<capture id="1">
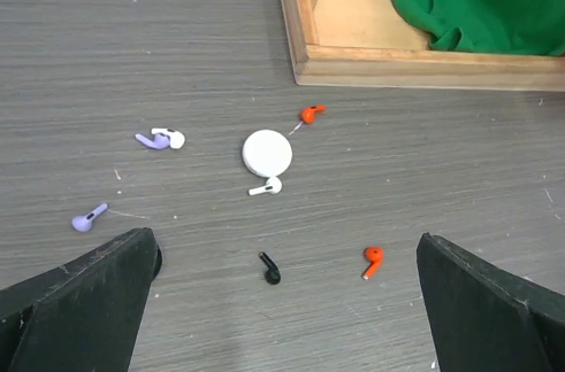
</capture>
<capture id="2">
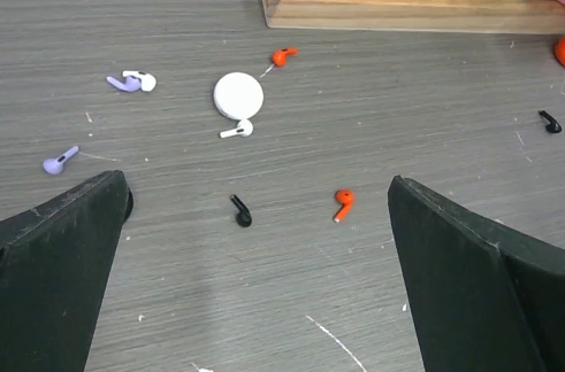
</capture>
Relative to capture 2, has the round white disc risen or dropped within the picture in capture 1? dropped
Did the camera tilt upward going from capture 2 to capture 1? yes
